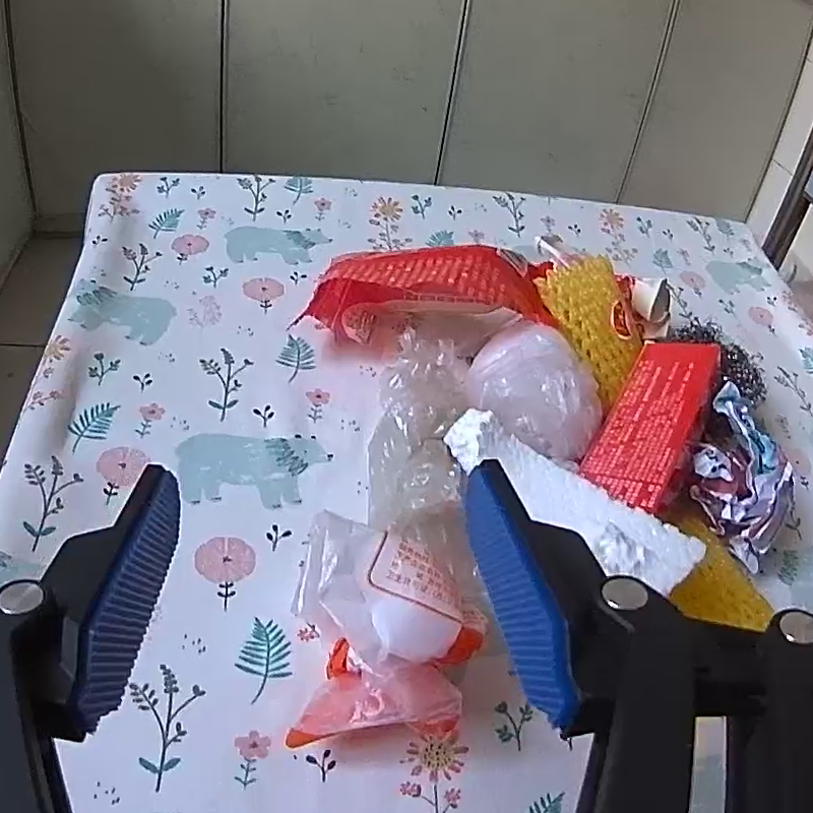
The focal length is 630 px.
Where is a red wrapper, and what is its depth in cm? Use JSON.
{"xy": [424, 279], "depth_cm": 27.0}
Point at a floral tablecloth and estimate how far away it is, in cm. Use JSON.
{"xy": [180, 361], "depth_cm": 29.9}
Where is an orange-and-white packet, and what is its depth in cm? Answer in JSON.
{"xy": [403, 605], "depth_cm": 16.6}
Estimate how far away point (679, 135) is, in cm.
106.4
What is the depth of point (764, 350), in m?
0.348
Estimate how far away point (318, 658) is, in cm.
19.4
